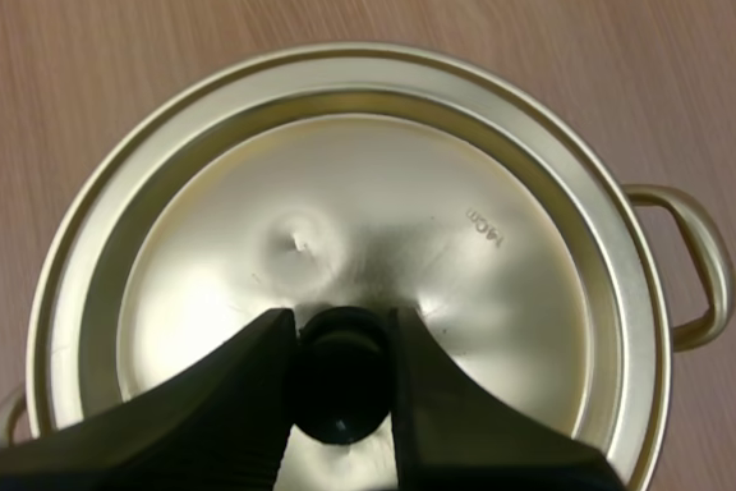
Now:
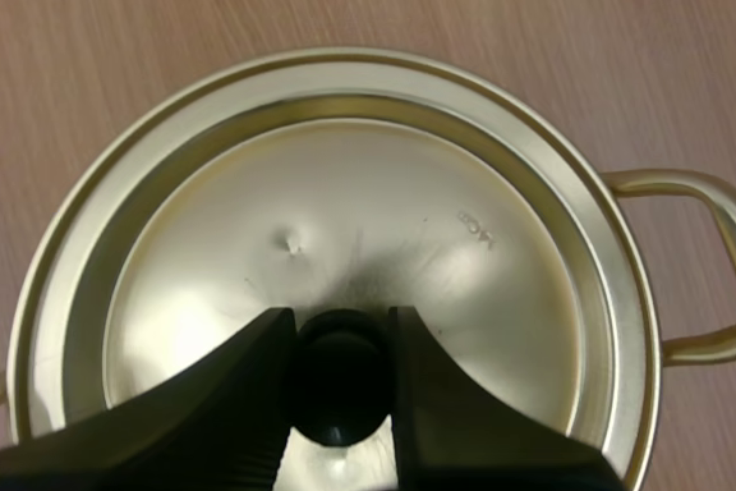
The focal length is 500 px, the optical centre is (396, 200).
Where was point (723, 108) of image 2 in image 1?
[703, 138]
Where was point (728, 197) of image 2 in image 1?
[688, 208]
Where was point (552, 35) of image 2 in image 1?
[548, 72]
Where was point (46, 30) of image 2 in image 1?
[109, 64]
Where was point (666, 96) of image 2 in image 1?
[650, 127]
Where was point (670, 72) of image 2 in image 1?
[654, 106]
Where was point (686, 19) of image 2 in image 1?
[668, 60]
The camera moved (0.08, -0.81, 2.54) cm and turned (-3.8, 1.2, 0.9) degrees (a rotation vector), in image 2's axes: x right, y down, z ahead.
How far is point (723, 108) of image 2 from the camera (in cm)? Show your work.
Match in image 1: (703, 138)
Lens distortion: small
With the camera's turn undone = (703, 138) rotated by (3.8, -1.2, -0.9) degrees = (691, 100)
Parallax in x = 691 - 723 = -32 px
Pixels from centre = 691 - 396 = 295 px
Depth = (focal length × move right - pixels from centre × move ahead) / parallax = (500 × 0.08 - 295 × 2.54) / (-32) = (40 - 749.3) / (-32) = -709.3 / (-32) = 22.2 cm
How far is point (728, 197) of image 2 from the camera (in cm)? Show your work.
Match in image 1: (688, 208)
Lens distortion: small
With the camera's turn undone = (688, 208) rotated by (3.8, -1.2, -0.9) degrees = (674, 170)
Parallax in x = 674 - 728 = -54 px
Pixels from centre = 674 - 396 = 278 px
Depth = (focal length × move right - pixels from centre × move ahead) / parallax = (500 × 0.08 - 278 × 2.54) / (-54) = (40 - 706.12) / (-54) = -666.12 / (-54) = 12.3 cm
